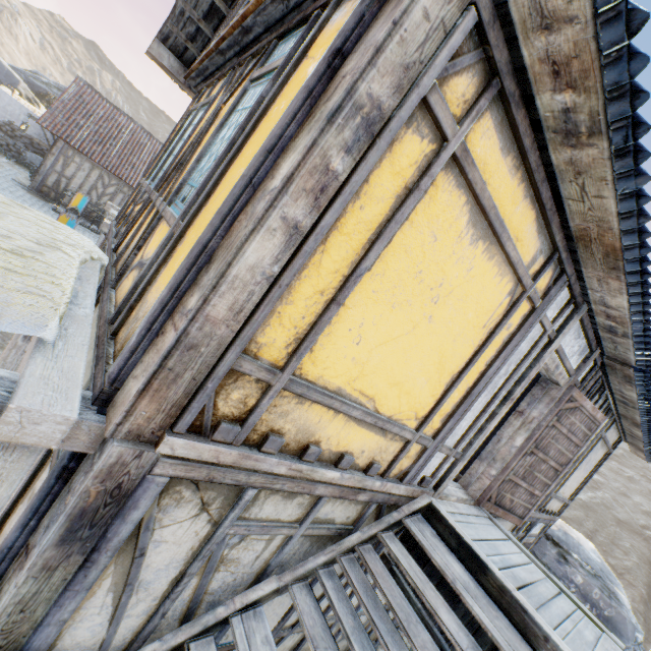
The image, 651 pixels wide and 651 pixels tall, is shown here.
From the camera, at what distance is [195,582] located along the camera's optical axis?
2443 millimetres

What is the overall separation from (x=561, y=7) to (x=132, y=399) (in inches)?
106

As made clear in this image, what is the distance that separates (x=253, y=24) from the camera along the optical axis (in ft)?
10.2

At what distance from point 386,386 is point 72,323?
2.31 metres

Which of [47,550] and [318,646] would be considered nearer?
[47,550]

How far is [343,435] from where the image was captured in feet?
8.64

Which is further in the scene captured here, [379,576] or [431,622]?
[431,622]

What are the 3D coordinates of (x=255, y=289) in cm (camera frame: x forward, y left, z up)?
(172, 37, 19)

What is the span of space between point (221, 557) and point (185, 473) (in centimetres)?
106

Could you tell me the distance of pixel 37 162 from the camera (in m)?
19.8

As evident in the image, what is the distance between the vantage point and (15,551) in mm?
1854

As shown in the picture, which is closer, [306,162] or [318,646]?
[306,162]

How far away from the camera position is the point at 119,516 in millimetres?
1815

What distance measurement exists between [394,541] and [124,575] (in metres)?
2.35

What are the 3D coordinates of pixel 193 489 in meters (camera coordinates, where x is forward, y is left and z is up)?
(2.05, 0.83, -1.03)

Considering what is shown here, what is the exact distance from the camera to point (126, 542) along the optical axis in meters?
1.96

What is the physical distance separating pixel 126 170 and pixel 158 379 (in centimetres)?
2087

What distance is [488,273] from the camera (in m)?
2.68

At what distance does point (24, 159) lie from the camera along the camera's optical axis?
19.5 metres

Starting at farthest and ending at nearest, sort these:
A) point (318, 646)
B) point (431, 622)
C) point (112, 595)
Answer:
point (431, 622) > point (318, 646) > point (112, 595)

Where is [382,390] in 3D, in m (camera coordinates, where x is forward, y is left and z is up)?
(2.64, -0.47, -0.52)

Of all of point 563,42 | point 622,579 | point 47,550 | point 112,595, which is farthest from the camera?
point 622,579

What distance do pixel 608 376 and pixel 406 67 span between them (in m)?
5.63
